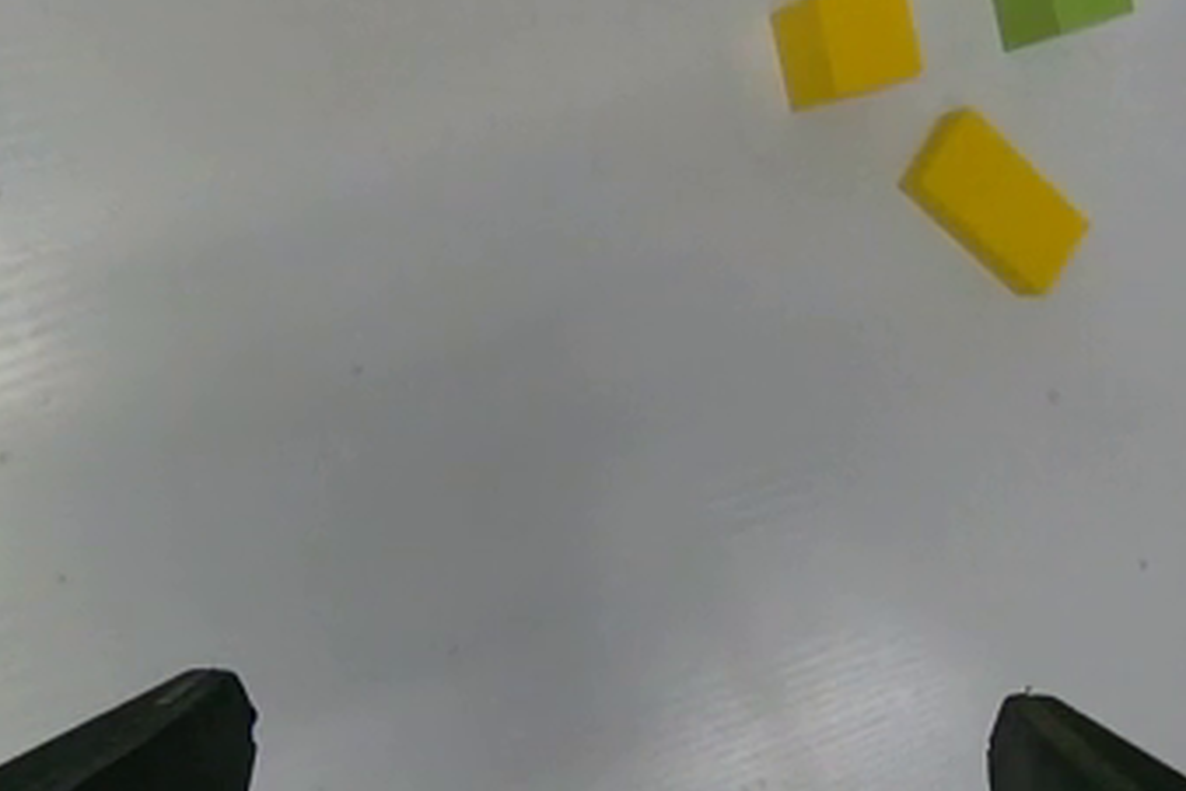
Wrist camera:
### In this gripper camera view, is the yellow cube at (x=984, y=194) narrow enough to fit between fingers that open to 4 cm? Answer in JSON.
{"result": true}

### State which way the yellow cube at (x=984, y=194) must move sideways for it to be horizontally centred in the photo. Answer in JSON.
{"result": "left"}

